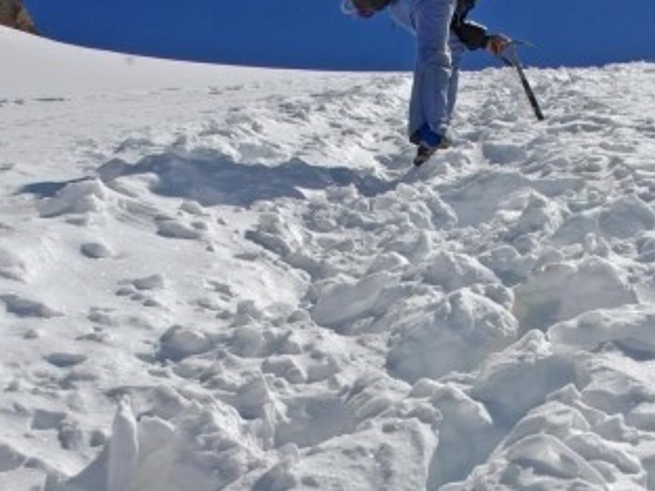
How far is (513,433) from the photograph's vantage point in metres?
2.93

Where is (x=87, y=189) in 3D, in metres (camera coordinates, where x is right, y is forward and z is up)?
(-1.03, 5.32, 0.24)

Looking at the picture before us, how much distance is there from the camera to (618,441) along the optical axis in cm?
283

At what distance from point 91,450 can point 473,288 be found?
157 centimetres

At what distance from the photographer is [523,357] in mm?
3388

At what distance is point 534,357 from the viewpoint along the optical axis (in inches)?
132

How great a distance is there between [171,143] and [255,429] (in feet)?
12.4

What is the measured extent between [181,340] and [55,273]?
762mm

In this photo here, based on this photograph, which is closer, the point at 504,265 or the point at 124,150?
the point at 504,265

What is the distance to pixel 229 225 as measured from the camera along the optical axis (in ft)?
17.6

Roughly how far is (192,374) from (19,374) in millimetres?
479

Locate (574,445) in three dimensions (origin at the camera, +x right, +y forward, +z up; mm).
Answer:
(573, 2774, -465)

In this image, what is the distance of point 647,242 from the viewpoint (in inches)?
176

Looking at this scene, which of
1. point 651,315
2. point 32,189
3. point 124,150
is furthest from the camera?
point 124,150

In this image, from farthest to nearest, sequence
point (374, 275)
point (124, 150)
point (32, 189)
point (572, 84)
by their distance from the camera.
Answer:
point (572, 84), point (124, 150), point (32, 189), point (374, 275)

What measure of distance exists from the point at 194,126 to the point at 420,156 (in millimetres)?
1507

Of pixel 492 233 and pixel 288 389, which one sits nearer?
pixel 288 389

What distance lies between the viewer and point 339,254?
5.01 meters

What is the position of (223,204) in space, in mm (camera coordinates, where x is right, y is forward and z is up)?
(-479, 5707, 191)

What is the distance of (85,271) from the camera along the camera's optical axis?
14.6ft

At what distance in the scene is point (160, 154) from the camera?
6.44m

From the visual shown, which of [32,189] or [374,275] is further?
[32,189]

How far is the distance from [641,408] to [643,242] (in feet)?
5.28
